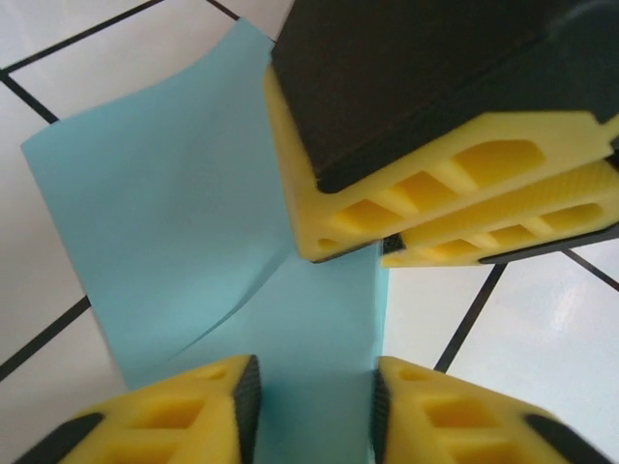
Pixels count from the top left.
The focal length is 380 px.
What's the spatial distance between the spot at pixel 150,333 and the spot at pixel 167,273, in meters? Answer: 0.020 m
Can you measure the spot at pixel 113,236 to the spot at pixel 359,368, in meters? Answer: 0.092 m
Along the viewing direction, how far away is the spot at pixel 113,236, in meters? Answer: 0.129 m
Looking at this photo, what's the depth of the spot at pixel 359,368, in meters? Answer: 0.113 m
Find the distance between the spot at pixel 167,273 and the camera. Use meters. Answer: 0.127 m
